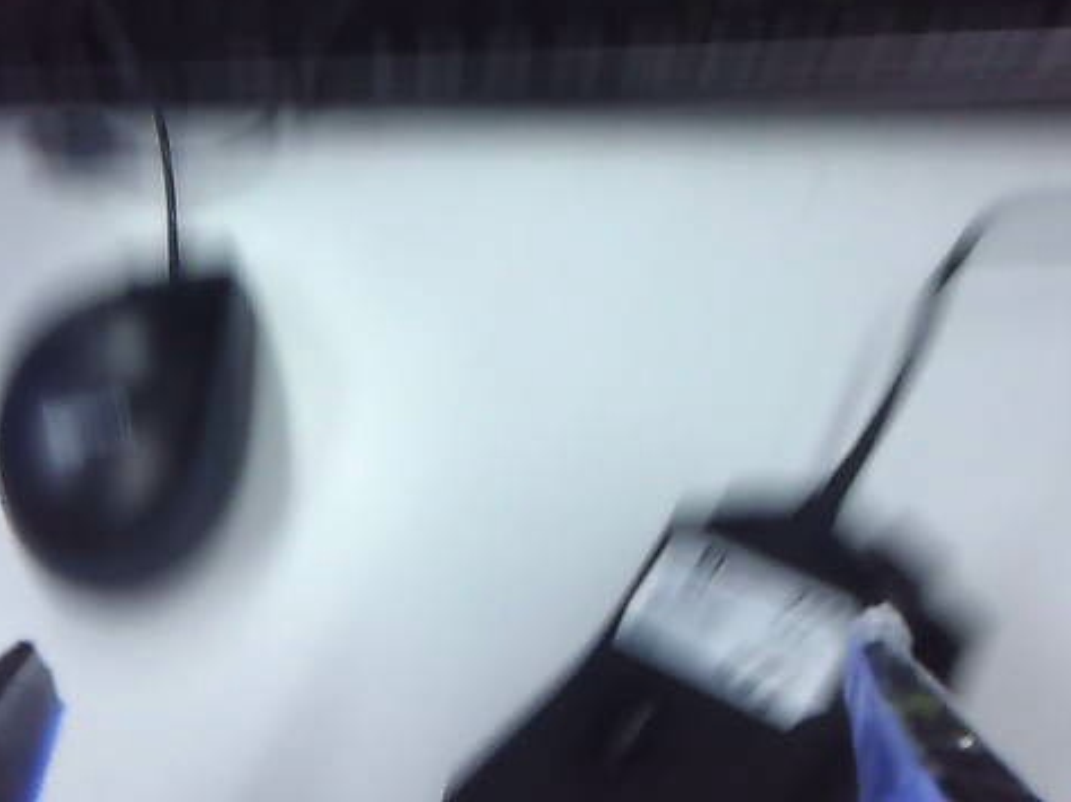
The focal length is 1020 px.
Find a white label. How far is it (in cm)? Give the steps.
Location: (735, 622)
Edges: (710, 691), (773, 561)
Span in the image = sqrt((773 - 710)^2 + (691 - 561)^2) = 144 px
Physical span: about 2.6 cm
Depth = focal length * physical span / span in the image = 1020 * 2.6 / 144 = 18.4 cm
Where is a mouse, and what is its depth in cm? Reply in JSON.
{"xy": [120, 439], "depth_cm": 25.0}
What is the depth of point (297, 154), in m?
0.378
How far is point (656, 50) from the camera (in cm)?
34.1
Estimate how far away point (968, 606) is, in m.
0.225
